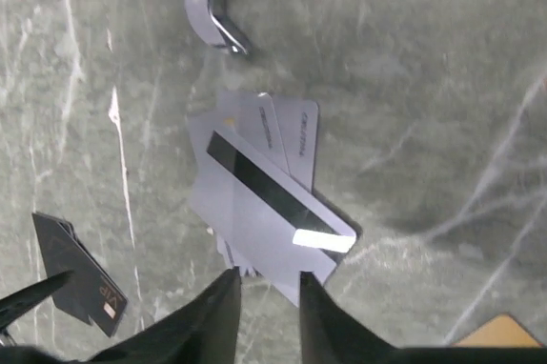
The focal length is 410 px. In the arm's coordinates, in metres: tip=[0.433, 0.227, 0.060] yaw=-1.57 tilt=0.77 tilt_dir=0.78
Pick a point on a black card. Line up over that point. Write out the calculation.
Black card: at (90, 299)
Spot straight below the gripper: (329, 239)
Gap right in the image ≈ -0.207 m
Gap up in the image ≈ -0.097 m
Image right, in the arm's axes = (cos(yaw), sin(yaw)) = (cos(-1.57), sin(-1.57)) = (0.001, -1.000)
Image up, in the arm's axes = (-sin(yaw), cos(yaw)) = (1.000, 0.001)
Move = gap right × image right + gap up × image up = -0.207 × (0.001, -1.000) + (-0.097) × (1.000, 0.001) = (-0.097, 0.207) m
Target = tip + move = (0.433, 0.227) + (-0.097, 0.207) = (0.336, 0.434) m
Distance to move = √((-0.097)² + 0.207²) = 0.229 m
Lined up already (within 0.02 m)? 0.229 ≥ 0.02, so no
